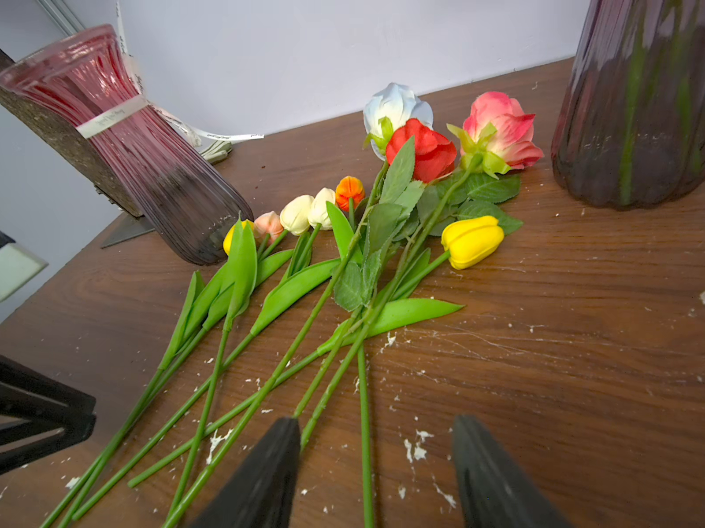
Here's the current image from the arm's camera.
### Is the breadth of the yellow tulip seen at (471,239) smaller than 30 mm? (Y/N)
N

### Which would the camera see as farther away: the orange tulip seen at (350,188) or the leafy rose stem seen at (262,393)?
orange tulip

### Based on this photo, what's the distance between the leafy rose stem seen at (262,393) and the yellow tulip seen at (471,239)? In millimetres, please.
188

